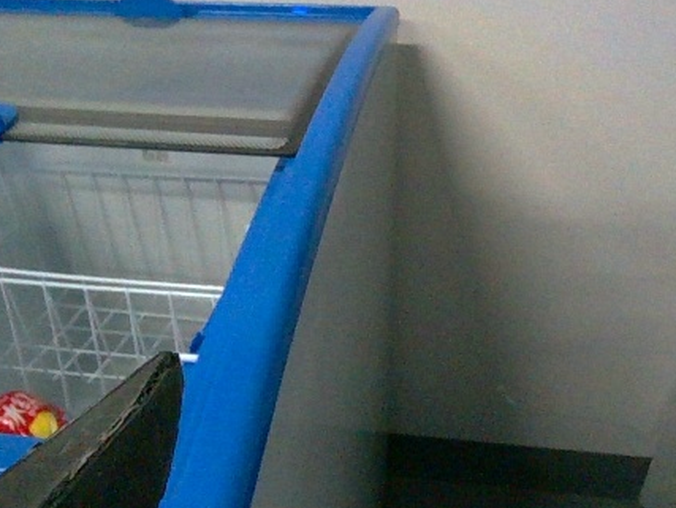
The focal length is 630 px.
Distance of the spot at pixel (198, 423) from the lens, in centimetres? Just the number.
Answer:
24.1
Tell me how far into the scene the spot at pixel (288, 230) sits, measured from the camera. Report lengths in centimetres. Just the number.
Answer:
34.4
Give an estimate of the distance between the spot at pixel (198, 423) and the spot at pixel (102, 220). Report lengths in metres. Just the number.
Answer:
0.641
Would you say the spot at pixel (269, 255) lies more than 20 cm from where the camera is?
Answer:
Yes.
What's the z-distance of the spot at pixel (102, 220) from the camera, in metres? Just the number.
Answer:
0.823
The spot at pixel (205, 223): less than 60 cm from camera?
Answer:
No.
